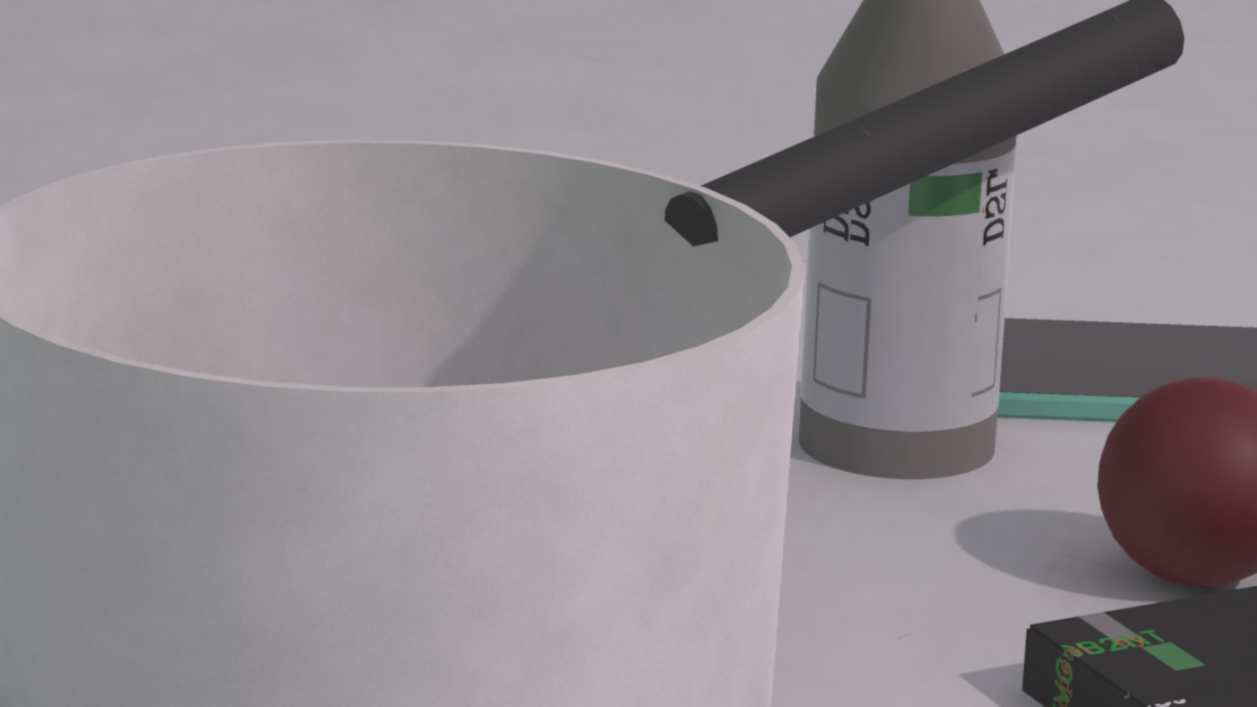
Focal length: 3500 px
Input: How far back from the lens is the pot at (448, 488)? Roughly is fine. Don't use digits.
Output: seventy-five centimetres
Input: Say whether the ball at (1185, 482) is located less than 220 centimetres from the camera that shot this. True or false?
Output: true
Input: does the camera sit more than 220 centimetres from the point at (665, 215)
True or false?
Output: false
